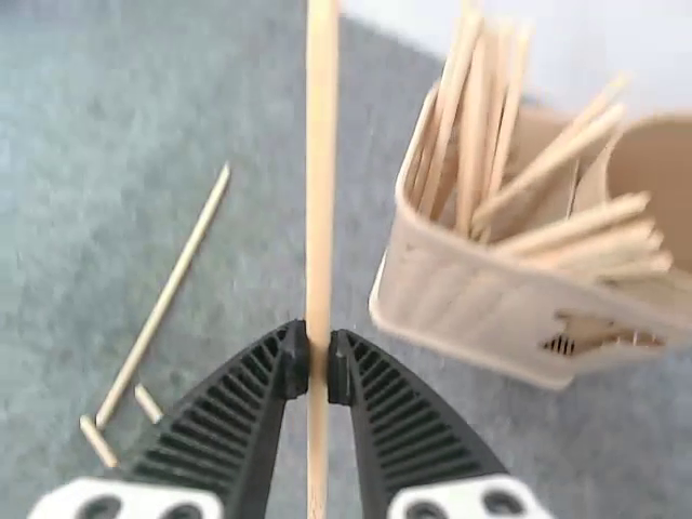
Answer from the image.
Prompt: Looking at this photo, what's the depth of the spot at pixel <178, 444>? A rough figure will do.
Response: 3 inches.

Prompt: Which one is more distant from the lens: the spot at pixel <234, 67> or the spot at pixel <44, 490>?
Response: The spot at pixel <234, 67>.

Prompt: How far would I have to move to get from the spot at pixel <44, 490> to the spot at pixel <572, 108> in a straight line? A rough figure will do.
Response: 18 inches.

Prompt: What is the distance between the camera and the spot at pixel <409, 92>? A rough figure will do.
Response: 16 inches.

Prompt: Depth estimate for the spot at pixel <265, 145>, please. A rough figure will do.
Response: 15 inches.

